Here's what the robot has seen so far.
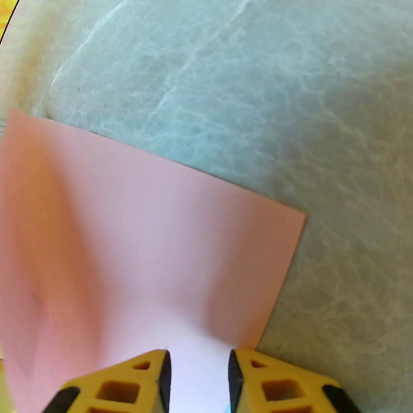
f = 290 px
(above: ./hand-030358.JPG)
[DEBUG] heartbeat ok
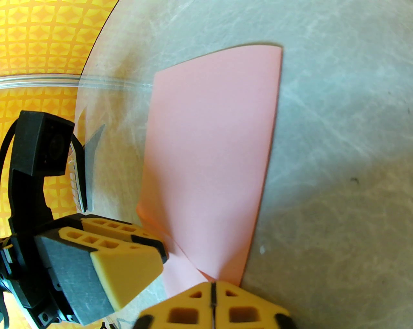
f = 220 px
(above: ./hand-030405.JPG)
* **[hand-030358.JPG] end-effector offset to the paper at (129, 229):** Left 28 mm / up 25 mm / forward 39 mm
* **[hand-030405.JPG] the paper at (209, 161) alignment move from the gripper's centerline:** Left 3 mm / up 47 mm
